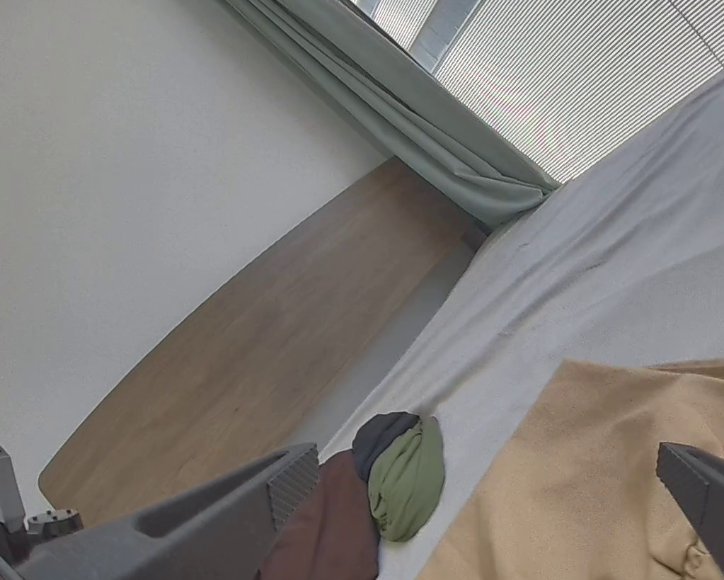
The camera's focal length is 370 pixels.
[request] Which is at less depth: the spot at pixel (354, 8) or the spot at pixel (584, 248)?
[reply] the spot at pixel (584, 248)
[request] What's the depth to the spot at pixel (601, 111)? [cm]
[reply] 81.1 cm
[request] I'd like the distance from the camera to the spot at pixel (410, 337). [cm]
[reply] 109.5 cm
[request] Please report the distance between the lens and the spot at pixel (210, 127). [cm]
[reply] 122.1 cm
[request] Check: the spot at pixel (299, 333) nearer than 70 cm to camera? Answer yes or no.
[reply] no
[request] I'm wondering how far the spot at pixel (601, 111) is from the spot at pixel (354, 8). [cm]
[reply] 93.4 cm
